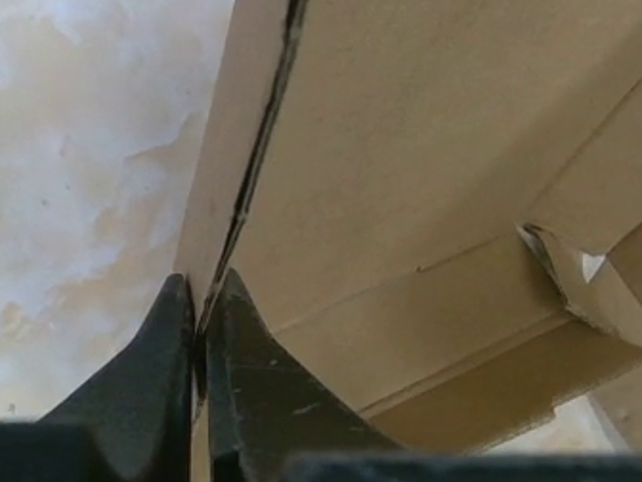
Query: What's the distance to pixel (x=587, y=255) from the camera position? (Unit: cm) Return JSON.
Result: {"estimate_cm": 26.1}
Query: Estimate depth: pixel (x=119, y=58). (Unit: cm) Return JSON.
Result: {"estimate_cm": 25.0}
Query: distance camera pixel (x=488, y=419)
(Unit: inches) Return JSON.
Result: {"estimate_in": 9.8}
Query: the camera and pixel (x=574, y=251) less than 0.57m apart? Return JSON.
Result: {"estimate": true}
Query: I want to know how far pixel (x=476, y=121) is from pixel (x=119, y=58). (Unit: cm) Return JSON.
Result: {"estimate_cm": 12.1}
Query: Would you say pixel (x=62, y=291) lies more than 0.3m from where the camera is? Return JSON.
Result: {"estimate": false}
